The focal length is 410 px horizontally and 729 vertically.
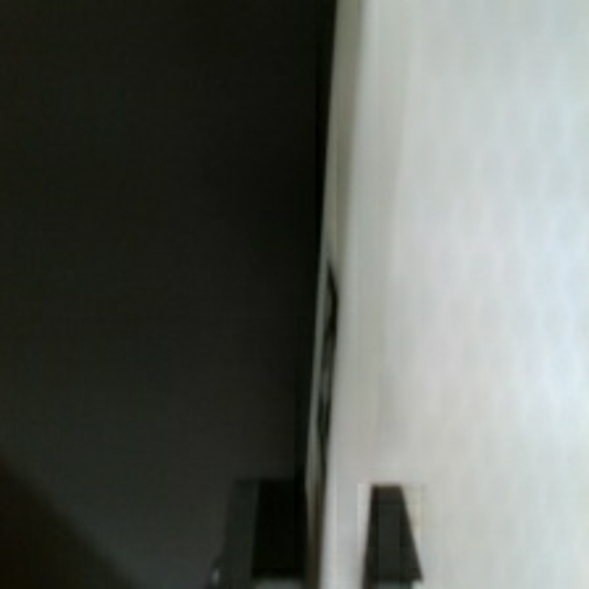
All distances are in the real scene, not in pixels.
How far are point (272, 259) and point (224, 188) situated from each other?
0.048ft

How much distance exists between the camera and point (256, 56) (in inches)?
3.64

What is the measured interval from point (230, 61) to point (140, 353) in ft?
0.15

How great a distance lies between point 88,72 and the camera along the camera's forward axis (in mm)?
94

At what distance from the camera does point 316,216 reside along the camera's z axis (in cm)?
9.8

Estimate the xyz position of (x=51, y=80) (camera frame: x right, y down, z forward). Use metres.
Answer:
(-0.056, -0.027, 0.095)

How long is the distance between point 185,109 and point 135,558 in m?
0.07

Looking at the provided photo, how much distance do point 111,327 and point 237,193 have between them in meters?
0.04

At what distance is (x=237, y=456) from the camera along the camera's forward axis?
10.8 centimetres

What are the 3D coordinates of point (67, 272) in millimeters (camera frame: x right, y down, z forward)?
(-57, -2, 102)

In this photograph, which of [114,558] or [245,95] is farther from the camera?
[114,558]

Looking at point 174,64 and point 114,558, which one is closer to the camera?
point 174,64

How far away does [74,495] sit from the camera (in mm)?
112

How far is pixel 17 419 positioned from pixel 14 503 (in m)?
0.01

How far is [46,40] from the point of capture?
93 mm

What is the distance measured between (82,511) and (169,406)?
0.03 meters

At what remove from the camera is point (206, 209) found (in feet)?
0.32

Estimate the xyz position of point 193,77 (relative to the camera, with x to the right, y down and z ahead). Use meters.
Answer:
(-0.024, -0.027, 0.094)

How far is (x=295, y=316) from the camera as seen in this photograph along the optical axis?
101mm

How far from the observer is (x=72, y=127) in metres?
0.10
